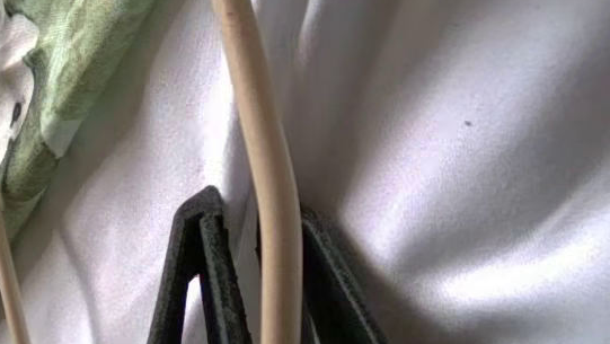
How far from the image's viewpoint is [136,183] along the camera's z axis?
0.464 ft

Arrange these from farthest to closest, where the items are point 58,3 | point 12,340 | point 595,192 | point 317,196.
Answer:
point 12,340 > point 58,3 > point 317,196 > point 595,192

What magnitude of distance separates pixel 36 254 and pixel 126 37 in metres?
0.07

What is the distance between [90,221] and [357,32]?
0.259 ft

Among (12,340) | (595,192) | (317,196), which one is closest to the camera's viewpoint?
(595,192)

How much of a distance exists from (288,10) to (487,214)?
1.61 inches

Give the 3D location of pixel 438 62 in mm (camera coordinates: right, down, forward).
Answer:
(16, -14, 98)

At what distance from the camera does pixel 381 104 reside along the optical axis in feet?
0.34

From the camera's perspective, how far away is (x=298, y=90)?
0.11 metres

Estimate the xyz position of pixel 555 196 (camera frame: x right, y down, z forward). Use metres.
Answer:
(0.029, 0.003, 0.091)

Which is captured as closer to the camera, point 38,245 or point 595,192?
point 595,192

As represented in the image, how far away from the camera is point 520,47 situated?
0.299 ft

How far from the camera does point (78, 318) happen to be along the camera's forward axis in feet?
0.54

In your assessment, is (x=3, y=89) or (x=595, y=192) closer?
(x=595, y=192)

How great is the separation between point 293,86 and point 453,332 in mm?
42

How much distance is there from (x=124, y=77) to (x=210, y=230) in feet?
0.14

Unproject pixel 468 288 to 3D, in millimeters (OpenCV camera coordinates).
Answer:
(21, 16, 100)

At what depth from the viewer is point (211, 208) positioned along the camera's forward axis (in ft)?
0.38

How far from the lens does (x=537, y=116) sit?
0.299ft

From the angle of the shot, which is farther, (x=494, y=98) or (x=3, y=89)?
(x=3, y=89)

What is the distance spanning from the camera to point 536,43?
0.09 metres

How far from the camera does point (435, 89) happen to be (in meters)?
0.10

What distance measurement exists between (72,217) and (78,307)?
0.072 feet
